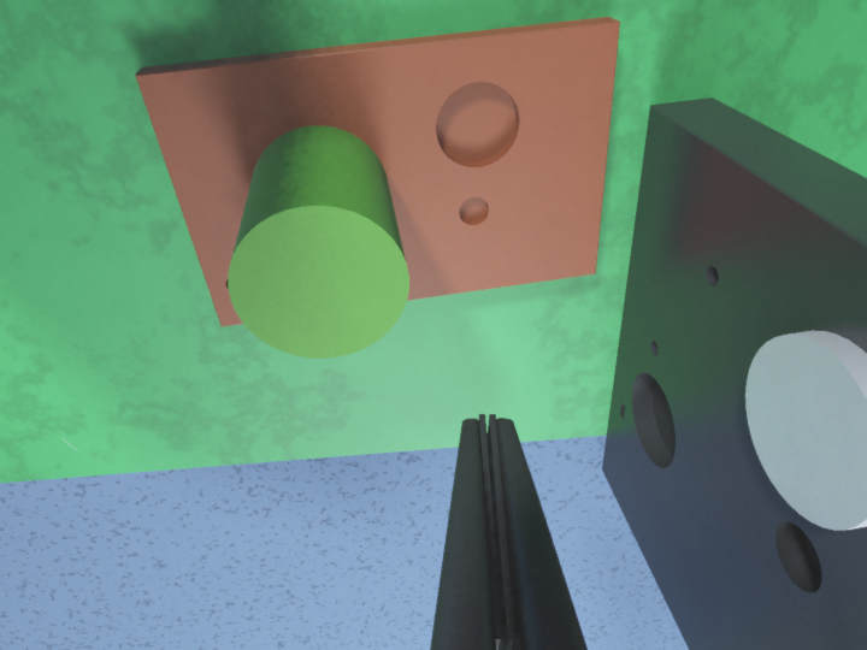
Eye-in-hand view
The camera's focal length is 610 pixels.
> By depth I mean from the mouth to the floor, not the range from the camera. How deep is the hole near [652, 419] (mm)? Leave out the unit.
11
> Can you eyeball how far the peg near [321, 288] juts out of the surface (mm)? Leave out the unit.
67
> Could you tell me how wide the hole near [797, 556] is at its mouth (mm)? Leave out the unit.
20
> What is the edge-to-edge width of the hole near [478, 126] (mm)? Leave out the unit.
31
